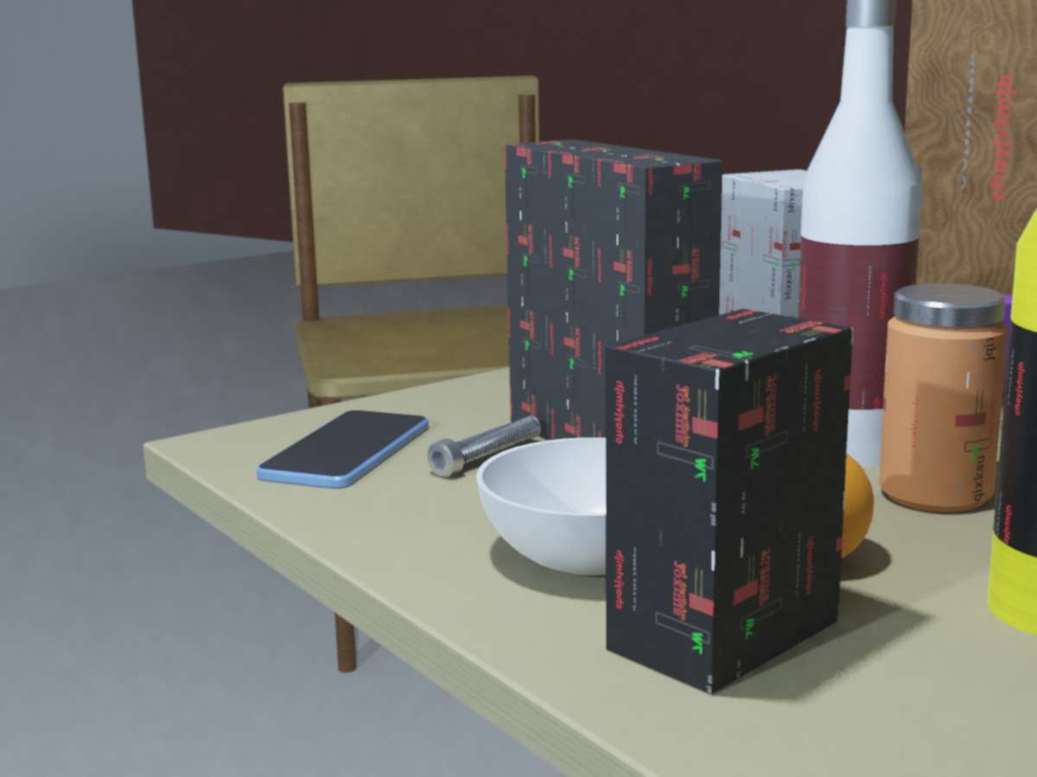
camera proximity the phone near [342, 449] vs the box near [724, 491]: box
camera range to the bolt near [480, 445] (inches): 35.5
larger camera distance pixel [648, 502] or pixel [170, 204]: pixel [170, 204]
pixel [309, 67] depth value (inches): 216.4
